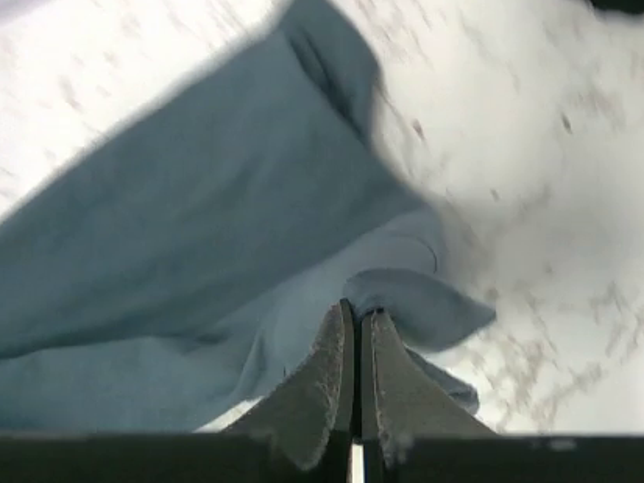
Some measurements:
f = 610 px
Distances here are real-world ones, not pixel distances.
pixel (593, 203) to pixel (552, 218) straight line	3 centimeters
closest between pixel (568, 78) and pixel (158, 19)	pixel (568, 78)
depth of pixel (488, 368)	48 centimeters
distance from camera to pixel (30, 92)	85 centimeters
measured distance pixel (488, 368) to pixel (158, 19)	56 centimeters
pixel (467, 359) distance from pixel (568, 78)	24 centimeters
